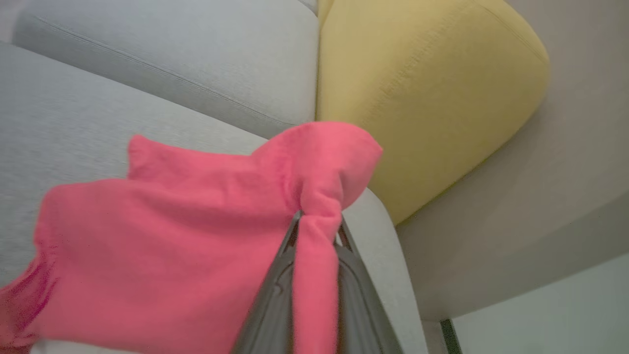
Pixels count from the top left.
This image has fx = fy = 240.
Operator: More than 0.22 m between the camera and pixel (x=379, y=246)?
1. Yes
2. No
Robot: 1. Yes
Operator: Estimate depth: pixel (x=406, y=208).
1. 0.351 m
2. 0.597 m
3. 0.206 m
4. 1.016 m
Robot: 2. 0.597 m
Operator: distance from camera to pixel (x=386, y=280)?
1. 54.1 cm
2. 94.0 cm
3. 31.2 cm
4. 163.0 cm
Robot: 3. 31.2 cm
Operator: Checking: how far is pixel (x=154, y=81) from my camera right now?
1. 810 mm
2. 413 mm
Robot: 2. 413 mm
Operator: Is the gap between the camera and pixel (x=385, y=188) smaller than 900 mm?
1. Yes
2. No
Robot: 1. Yes
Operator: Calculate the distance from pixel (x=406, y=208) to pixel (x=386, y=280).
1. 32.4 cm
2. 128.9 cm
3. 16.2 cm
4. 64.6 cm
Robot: 1. 32.4 cm
